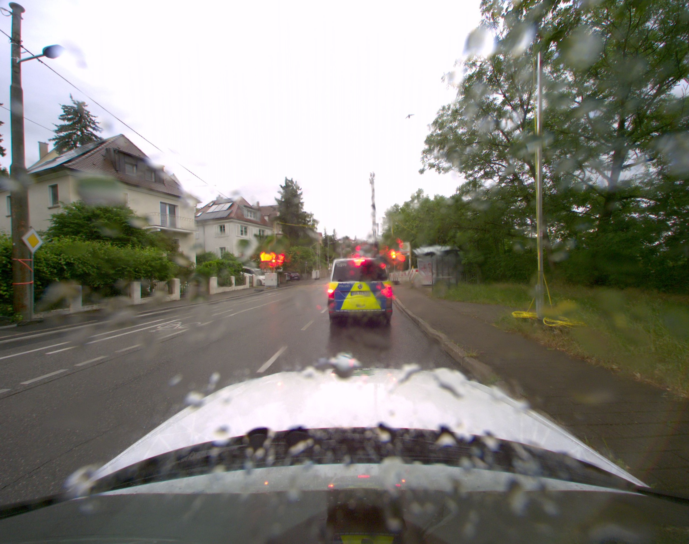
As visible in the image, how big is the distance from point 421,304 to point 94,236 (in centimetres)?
1668

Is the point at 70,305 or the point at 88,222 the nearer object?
the point at 70,305

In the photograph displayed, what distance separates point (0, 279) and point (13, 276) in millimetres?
246

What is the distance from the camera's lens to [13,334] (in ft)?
20.8

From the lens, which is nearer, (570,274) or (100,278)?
(100,278)

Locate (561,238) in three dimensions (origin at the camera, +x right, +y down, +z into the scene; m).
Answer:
(13.77, -2.07, 16.73)

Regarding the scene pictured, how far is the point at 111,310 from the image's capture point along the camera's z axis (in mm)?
10267

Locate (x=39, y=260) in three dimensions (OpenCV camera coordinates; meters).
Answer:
(-10.04, -0.32, 8.35)

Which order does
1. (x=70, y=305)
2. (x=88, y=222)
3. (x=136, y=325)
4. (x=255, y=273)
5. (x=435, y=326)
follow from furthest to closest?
(x=255, y=273), (x=88, y=222), (x=70, y=305), (x=136, y=325), (x=435, y=326)

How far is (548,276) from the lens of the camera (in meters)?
13.3

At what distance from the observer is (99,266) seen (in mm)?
10221

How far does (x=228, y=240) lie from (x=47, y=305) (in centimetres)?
2722

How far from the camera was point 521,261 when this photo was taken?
51.3ft

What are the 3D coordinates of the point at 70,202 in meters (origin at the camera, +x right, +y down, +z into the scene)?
(-17.72, -4.26, 16.40)

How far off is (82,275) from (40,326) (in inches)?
121

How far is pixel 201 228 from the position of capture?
3609 cm

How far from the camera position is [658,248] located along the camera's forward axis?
29.4 feet

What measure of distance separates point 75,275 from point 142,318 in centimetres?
349

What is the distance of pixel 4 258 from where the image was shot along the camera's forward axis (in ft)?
24.7

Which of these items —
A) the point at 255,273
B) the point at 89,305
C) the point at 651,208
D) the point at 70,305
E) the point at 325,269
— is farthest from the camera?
the point at 325,269

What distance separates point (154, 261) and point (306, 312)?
29.0ft

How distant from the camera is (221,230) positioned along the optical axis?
40.3m

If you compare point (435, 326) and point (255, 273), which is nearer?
point (435, 326)
